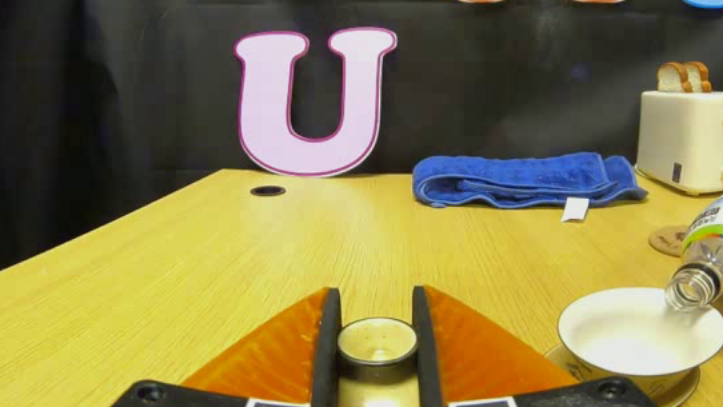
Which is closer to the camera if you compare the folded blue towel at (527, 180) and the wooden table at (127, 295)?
the wooden table
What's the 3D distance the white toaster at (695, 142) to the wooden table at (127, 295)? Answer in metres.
0.707 metres
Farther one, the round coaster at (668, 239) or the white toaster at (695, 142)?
the white toaster
